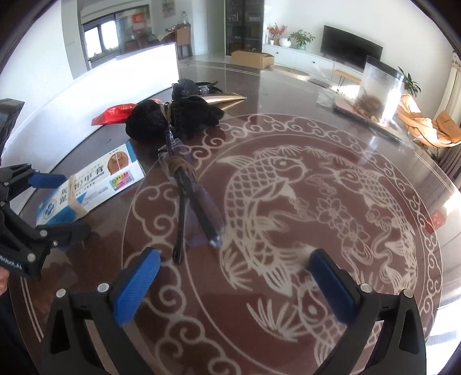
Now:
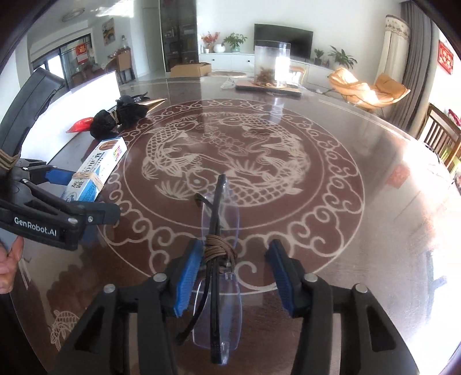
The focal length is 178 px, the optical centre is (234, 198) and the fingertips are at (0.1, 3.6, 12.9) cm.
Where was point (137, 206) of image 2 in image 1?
[214, 336]
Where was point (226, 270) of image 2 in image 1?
out of view
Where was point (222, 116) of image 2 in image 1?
[336, 165]
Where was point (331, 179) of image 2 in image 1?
[425, 301]
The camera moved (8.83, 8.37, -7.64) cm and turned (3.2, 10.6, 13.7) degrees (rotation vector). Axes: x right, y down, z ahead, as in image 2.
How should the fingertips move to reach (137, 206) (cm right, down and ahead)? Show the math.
Match in image 1: (214, 336)
Lens distortion: too large to triangulate
Estimated depth ≈ 15.4 cm
Right of the camera ≈ -9.4 cm
Down from the camera ≈ 0.8 cm
Offset = (right, down, depth) − fingertips = (-9.4, 0.8, 15.4) − (0.1, 3.6, 12.9) = (-9.5, -2.8, 2.5) cm
Would closing now pinch that exact spot? no
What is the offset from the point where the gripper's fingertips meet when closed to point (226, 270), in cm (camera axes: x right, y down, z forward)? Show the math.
Match in image 1: out of view, so can't triangulate
Estimated depth ≈ 11.2 cm
Right of the camera ≈ -0.5 cm
Down from the camera ≈ 4.8 cm
Offset = (right, down, depth) − fingertips = (-0.5, 4.8, 11.2) − (0.1, 3.6, 12.9) = (-0.6, 1.2, -1.7) cm
Would closing now pinch that exact spot? yes
